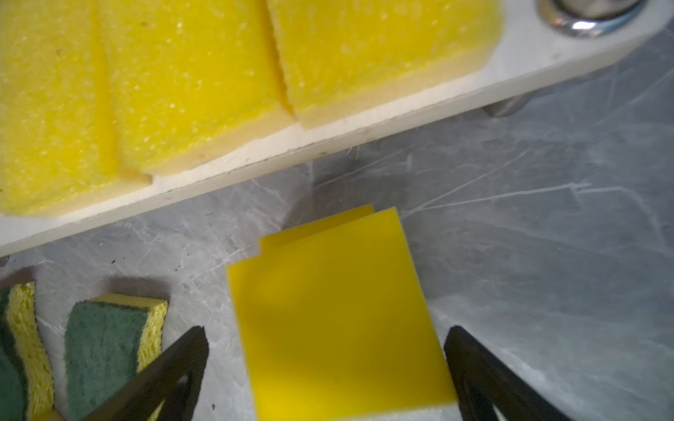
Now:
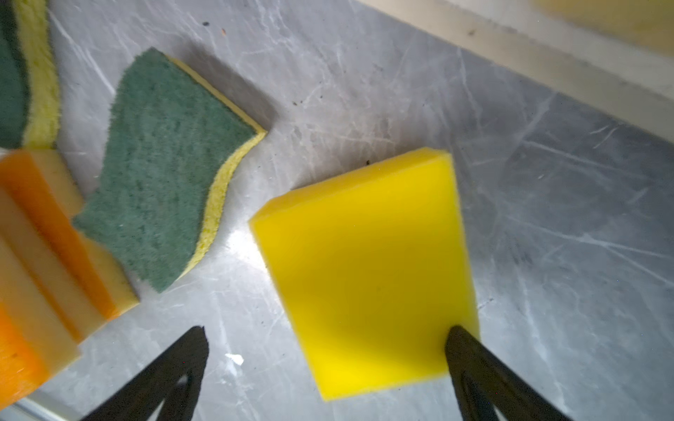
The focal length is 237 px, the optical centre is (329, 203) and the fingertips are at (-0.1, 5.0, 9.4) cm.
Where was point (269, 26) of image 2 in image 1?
[144, 237]
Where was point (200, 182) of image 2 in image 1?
[124, 371]
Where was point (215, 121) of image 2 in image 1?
[119, 322]
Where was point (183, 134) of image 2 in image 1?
[106, 344]
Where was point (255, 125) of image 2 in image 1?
[152, 304]
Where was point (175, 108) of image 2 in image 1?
[98, 330]
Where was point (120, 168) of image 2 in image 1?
[78, 397]
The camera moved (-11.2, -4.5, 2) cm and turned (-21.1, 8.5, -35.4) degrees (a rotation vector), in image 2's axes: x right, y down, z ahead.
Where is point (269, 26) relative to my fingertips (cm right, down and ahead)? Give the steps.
Match in image 1: (144, 237)
Lens distortion: small
Without the rotation = (144, 237) rotated by (21.1, -8.5, 35.4) degrees = (103, -8)
Disparity in x = 103 − 269 = -166 px
Pixels from centre = 103 − 329 = -226 px
Depth = (focal length × move right − pixels from centre × move ahead) / disparity = (237 × (-11.2) − (-226) × 2) / (-166) = (-2654.4 − (-452)) / (-166) = -2202.4 / (-166) = 13.3 cm
Right of the camera ≈ -3.4 cm
Down from the camera ≈ -9.3 cm
From the fingertips = (right, down, depth) − fingertips = (-3.4, -9.3, 13.3) − (-0.1, 5.0, 9.4) = (-3.3, -14.3, 3.9) cm
Would the fingertips close on that exact spot? no
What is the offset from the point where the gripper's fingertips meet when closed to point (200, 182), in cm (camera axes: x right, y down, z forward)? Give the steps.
Match in image 1: (124, 371)
Lens distortion: small
Without the rotation = (124, 371) rotated by (21.1, -8.5, 35.4) degrees = (35, 123)
Disparity in x = 35 − 200 = -165 px
Pixels from centre = 35 − 329 = -294 px
Depth = (focal length × move right − pixels from centre × move ahead) / disparity = (237 × (-11.2) − (-294) × 2) / (-165) = (-2654.4 − (-588)) / (-165) = -2066.4 / (-165) = 12.5 cm
Right of the camera = (x − centre x) × depth / focal length = (200 − 329) × 12.5 / 237 = -6.8 cm
Down from the camera = (y − centre y) × depth / focal length = (182 − 203) × 12.5 / 237 = -1.1 cm
From the fingertips = (right, down, depth) − fingertips = (-6.8, -1.1, 12.5) − (-0.1, 5.0, 9.4) = (-6.7, -6.1, 3.1) cm
Would the fingertips close on that exact spot? no
